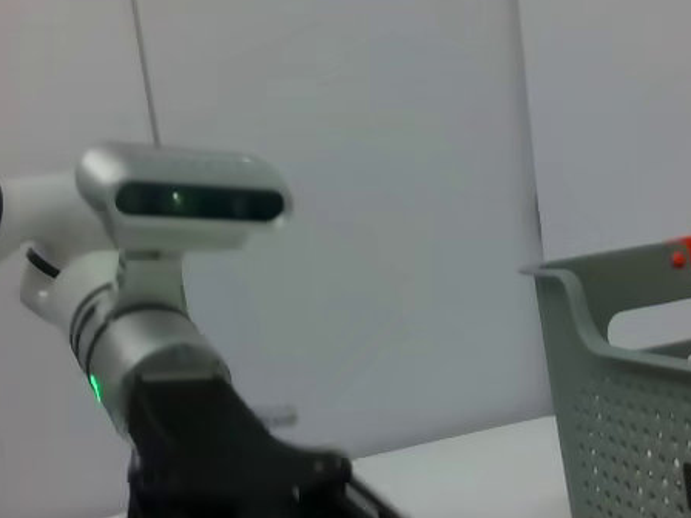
> Point (543, 198) is how far from the camera?
0.947 m
> Please compare point (136, 100) and the bin seen at (687, 457) and say which is nearer to the camera.
The bin seen at (687, 457)
> From where the camera is, is point (605, 324) the more distant one compared to point (269, 289)? Write 1 for yes and 0 for no.
0
> Quick one: depth of point (400, 350)?
0.932 m
> If you stretched a string from the bin seen at (687, 457) straight to point (269, 289), how long would it be?
0.531 m
> Tell me if point (290, 429) is beyond 2.2 m from the camera. Write 1 for yes and 0 for no.
0
